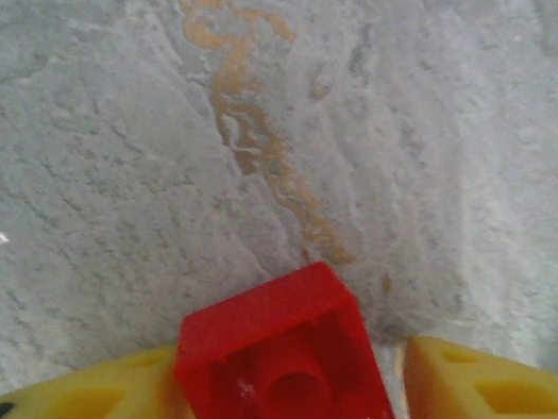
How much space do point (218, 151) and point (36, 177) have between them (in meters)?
0.035

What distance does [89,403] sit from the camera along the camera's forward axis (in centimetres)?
7.3

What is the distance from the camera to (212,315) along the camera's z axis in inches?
3.35

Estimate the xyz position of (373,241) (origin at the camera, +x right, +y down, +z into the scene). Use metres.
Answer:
(0.021, 0.007, 0.093)

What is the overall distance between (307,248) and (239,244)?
0.015m

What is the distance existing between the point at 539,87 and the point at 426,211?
1.51 inches

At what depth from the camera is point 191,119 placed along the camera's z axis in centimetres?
8.3

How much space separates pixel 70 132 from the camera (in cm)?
8.0

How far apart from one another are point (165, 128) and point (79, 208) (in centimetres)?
2.3

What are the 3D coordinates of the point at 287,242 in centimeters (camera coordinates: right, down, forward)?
(0.2, 0.7, 9.0)

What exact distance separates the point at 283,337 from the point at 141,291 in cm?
3.4

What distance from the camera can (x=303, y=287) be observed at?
0.081 metres

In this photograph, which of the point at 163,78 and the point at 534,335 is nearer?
the point at 163,78

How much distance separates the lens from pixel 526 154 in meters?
0.095

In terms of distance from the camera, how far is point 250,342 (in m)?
0.071

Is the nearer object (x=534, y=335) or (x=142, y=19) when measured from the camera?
(x=142, y=19)

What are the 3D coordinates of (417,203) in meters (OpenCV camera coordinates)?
(0.031, -0.001, 0.093)

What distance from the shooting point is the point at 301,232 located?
9.0 cm

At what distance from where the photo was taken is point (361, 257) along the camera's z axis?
94mm

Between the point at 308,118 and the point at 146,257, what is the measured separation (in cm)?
4.4

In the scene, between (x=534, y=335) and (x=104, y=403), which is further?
(x=534, y=335)
